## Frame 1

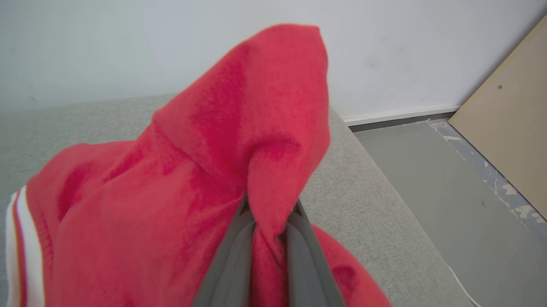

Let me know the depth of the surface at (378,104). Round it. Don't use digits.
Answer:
Twenty-seven inches
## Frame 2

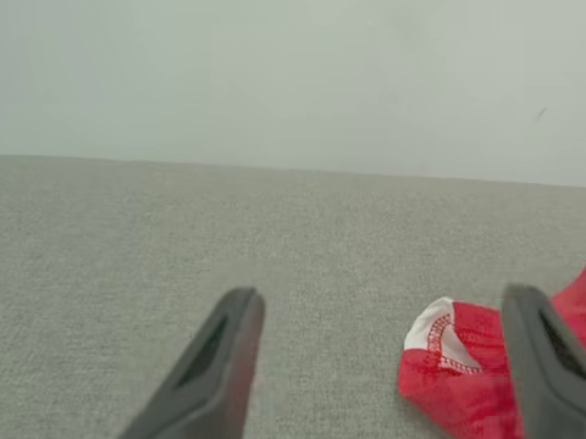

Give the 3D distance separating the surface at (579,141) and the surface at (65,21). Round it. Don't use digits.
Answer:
Twenty-two inches
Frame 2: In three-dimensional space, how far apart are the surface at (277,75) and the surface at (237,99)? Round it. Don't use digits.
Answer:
Two inches
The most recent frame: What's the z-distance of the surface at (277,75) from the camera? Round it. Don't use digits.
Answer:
Twenty-five inches
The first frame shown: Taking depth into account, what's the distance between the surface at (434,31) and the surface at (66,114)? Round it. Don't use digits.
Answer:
Thirty inches
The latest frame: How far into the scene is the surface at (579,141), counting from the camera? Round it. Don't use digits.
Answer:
Twenty-six inches
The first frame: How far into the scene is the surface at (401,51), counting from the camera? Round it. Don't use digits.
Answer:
Twenty-one inches
